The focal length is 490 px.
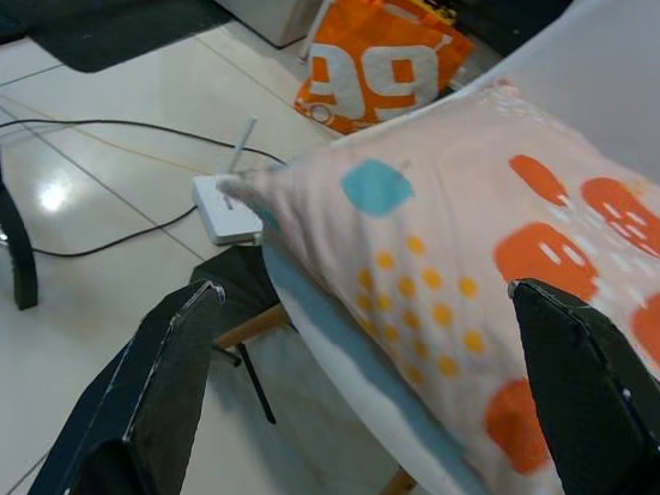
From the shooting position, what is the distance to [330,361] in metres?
0.42

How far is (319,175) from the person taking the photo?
395mm

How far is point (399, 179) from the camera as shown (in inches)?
15.23

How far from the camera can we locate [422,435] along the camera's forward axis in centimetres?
37.7

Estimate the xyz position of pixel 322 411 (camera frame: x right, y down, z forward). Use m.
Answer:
(-0.012, 0.264, 0.782)

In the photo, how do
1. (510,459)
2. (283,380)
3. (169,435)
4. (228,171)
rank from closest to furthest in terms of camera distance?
1. (169,435)
2. (510,459)
3. (283,380)
4. (228,171)

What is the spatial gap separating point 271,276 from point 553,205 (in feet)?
0.84

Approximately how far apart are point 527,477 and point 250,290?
57.6 cm

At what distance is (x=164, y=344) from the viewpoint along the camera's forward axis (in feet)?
0.27

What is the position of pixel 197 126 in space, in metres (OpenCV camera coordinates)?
(-0.277, -0.252, 1.011)

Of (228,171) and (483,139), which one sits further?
(228,171)

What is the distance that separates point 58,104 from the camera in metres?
0.89

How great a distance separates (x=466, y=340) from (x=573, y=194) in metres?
0.18

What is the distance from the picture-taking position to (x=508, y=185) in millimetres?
402

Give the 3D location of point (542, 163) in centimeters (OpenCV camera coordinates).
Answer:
(19.1, -7.6, 43.4)

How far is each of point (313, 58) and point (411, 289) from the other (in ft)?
2.96

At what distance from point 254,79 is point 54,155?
530 mm

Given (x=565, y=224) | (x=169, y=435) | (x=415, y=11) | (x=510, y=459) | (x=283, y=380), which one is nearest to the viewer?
(x=169, y=435)

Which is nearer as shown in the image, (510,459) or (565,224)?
(510,459)

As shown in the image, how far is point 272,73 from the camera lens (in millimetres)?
1244

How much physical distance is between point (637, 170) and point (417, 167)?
33.0 centimetres

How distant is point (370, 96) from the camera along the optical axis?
1133mm
